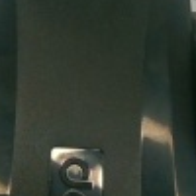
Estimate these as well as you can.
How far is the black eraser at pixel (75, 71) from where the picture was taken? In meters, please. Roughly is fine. The black eraser at pixel (75, 71) sits about 0.09 m away.
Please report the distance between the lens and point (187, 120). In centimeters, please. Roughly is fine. Point (187, 120) sits about 9 cm away.
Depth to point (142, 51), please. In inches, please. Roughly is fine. 4 in, roughly.
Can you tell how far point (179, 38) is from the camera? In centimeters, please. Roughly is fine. Its depth is about 9 cm.
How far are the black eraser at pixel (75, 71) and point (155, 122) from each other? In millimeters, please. About 18 mm.
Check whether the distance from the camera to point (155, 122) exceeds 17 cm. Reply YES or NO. NO
